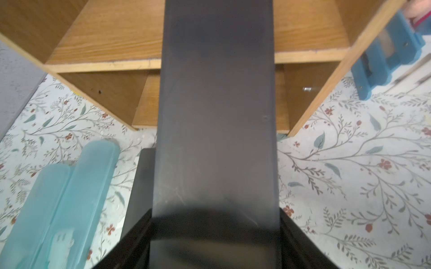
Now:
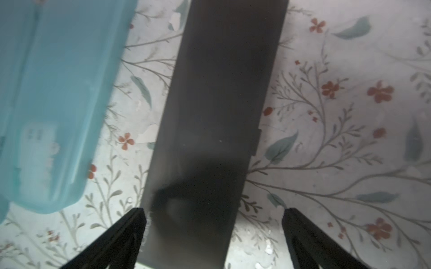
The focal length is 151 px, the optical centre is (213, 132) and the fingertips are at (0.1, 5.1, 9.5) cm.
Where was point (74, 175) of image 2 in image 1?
[79, 258]
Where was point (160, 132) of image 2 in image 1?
[126, 219]
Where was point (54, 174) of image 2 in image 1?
[68, 259]
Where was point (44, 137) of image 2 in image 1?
[66, 237]
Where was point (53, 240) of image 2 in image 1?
out of view
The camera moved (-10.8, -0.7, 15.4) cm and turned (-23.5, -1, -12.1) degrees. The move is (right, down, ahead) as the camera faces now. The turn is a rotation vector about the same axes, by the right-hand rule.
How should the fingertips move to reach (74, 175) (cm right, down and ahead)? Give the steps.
In image 1: (79, 258)
Lens distortion: small, but non-square pixels can throw off triangulation
Depth ~ 13.1 cm
Right of the camera ~ -12.1 cm
Down from the camera ~ 3.5 cm
From the fingertips = (right, down, depth) - fingertips = (-12.1, 3.5, 13.1) - (0.1, 5.1, 9.5) = (-12.2, -1.6, 3.6) cm
Would the fingertips close on that exact spot? no
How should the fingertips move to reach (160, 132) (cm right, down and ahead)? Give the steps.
In image 1: (126, 219)
Lens distortion: small
With the camera's turn undone = (126, 219) rotated by (23.5, 1, 12.1) degrees = (130, 132)
Parallax in x = 130 - 160 = -30 px
Pixels from centre = 130 - 213 = -83 px
Depth = (focal length * move right - pixels from centre * move ahead) / parallax = (151 * (-10.8) - (-83) * 15.4) / (-30) = (-1630.8 - (-1278.2)) / (-30) = -352.6 / (-30) = 11.8 cm
Right of the camera = (x - centre x) * depth / focal length = (160 - 213) * 11.8 / 151 = -4.1 cm
Down from the camera = (y - centre y) * depth / focal length = (132 - 132) * 11.8 / 151 = 0.0 cm
From the fingertips = (right, down, depth) - fingertips = (-4.1, 0.0, 11.8) - (0.1, 5.1, 9.5) = (-4.2, -5.1, 2.3) cm
Would the fingertips close on that exact spot? no
